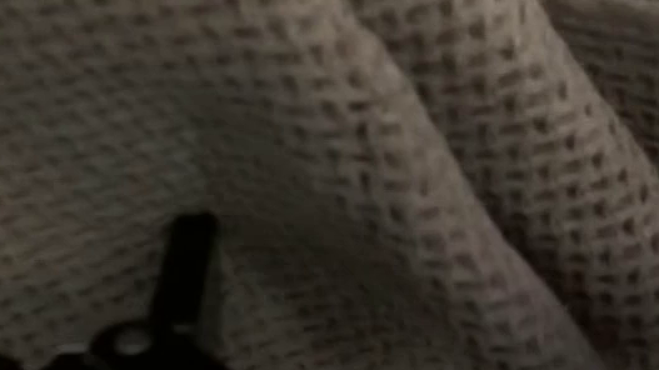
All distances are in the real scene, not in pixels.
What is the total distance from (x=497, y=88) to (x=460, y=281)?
28mm

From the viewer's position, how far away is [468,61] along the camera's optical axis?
123 mm

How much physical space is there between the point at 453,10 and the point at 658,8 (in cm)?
3.5

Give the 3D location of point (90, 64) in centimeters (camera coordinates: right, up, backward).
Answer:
(-3.2, 1.6, -11.9)

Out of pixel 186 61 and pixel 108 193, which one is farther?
pixel 108 193

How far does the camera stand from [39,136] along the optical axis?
13.0 cm

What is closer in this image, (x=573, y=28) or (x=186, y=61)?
(x=186, y=61)

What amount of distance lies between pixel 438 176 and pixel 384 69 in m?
0.02

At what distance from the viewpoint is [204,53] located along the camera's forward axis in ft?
0.38

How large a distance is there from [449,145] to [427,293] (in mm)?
21

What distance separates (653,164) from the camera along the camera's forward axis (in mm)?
149

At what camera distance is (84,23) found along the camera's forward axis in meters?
0.11

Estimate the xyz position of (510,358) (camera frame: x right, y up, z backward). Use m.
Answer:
(0.027, -0.026, -0.138)

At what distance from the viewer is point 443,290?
5.17 inches

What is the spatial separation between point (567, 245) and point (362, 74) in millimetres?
43

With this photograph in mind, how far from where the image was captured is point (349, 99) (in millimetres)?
119

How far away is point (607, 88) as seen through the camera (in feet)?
0.47

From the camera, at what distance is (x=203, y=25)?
0.368 ft

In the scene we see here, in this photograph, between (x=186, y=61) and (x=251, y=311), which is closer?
(x=186, y=61)

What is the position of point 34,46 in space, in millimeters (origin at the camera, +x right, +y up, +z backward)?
(-39, 18, -117)
